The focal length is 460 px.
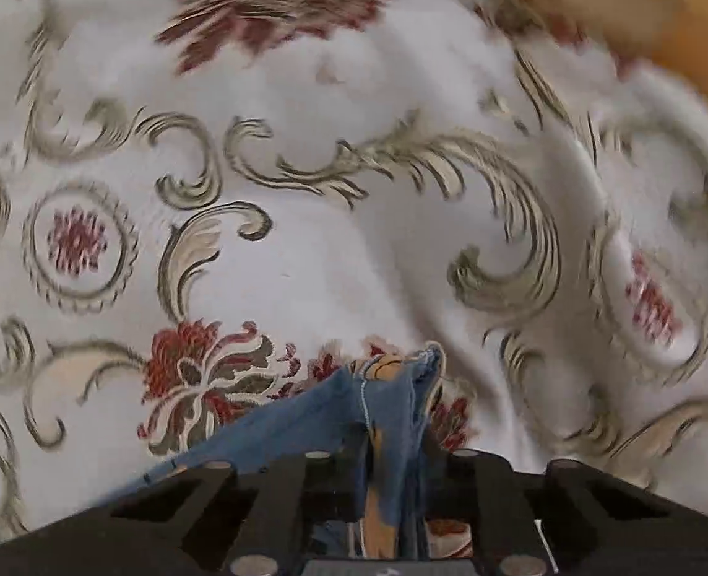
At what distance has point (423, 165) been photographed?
0.673ft

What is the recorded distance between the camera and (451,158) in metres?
0.198

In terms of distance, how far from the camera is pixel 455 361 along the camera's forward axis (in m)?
0.207

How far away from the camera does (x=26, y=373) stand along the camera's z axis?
18.5 centimetres

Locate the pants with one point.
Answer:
(385,401)

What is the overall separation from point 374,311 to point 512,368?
7.1 centimetres

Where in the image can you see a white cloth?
[323,215]

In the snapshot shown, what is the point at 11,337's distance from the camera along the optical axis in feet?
0.621

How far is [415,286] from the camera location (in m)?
0.215

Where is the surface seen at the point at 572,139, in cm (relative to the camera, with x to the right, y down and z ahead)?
(8.8, -6.3, 16.7)

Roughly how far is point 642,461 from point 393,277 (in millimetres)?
155

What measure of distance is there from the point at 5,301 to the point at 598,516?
0.267 m

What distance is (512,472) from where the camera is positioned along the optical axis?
0.291 feet

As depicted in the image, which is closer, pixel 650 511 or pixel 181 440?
pixel 650 511

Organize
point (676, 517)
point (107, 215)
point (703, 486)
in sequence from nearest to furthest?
point (676, 517) → point (703, 486) → point (107, 215)

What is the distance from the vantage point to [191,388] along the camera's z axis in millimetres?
182

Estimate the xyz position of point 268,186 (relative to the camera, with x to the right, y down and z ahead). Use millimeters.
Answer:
(-44, -52, 231)

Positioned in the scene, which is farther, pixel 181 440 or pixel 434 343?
pixel 434 343

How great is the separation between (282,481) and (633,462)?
18.5 centimetres
